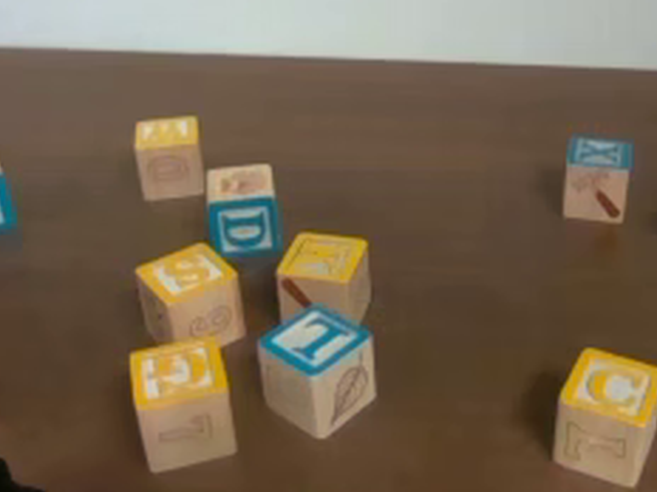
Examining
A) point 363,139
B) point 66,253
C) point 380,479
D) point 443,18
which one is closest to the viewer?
point 380,479

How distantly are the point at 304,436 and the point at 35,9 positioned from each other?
43.2 centimetres

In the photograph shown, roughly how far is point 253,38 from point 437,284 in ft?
0.96

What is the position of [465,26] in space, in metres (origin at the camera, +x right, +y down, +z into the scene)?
(0.092, -0.147, 0.600)

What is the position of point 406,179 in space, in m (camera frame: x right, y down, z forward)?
(0.043, -0.036, 0.489)

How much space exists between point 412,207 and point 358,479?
0.584 ft

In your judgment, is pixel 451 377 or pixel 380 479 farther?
pixel 451 377

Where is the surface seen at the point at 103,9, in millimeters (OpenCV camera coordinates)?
(-150, -162, 643)

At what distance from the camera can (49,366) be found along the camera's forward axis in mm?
384

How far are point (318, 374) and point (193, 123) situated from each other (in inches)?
8.08

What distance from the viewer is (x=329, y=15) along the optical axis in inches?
24.18

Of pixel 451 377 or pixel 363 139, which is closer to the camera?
pixel 451 377

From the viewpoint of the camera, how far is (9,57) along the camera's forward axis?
0.66m

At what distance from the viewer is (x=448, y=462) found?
32.4 centimetres

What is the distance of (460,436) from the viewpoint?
0.33 metres

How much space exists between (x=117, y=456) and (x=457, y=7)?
37.7 centimetres

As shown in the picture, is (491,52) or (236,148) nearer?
(236,148)

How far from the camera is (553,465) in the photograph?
318 millimetres

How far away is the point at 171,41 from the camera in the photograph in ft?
2.12

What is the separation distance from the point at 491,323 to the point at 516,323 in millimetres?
11

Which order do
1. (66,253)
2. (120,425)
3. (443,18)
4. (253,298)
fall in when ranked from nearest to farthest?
(120,425) → (253,298) → (66,253) → (443,18)

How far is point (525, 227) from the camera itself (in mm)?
442

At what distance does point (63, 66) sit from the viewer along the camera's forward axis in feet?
2.11
